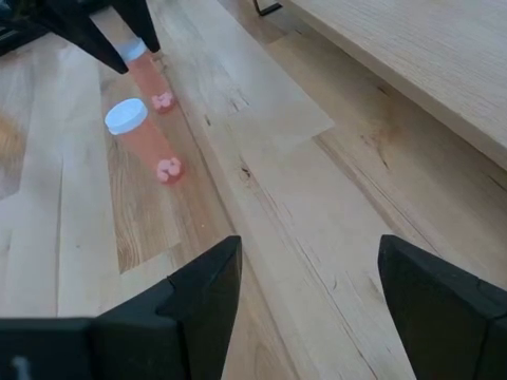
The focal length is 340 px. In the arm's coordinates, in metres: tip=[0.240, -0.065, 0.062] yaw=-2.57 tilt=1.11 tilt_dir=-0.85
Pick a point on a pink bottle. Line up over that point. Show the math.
Pink bottle: at (130, 125)
Where the gripper would land: (347, 328)
Gap right in the picture ≈ -0.115 m
Gap up in the picture ≈ 0.115 m
Picture right, in the arm's axes = (cos(yaw), sin(yaw)) = (cos(-2.57), sin(-2.57)) = (-0.841, -0.541)
Picture up, in the arm's axes = (-sin(yaw), cos(yaw)) = (0.541, -0.841)
Move = gap right × picture right + gap up × picture up = -0.115 × (-0.841, -0.541) + 0.115 × (0.541, -0.841) = (0.159, -0.034) m
Goal = tip + move = (0.240, -0.065) + (0.159, -0.034) = (0.399, -0.099) m
Length of the move = √(0.159² + (-0.034)²) = 0.163 m
Already lined up (within 0.02 m)? 0.163 ≥ 0.02, so no
